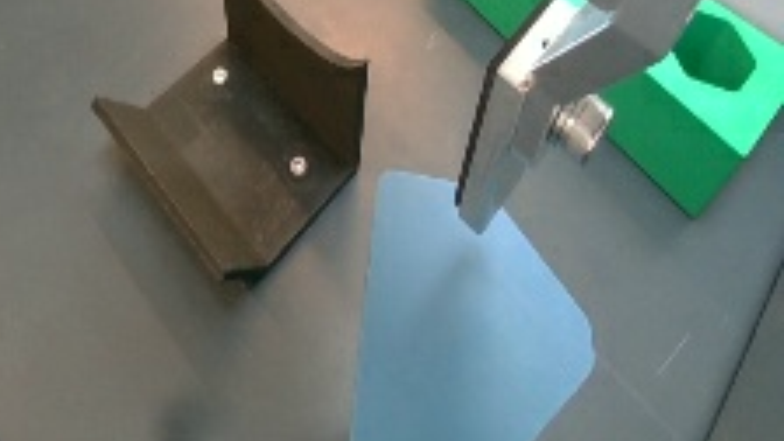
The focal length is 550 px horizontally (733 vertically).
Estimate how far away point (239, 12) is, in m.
0.351
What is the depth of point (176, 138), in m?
0.344
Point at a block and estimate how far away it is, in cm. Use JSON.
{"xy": [470, 344], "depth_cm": 13.7}
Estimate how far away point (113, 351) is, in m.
0.288
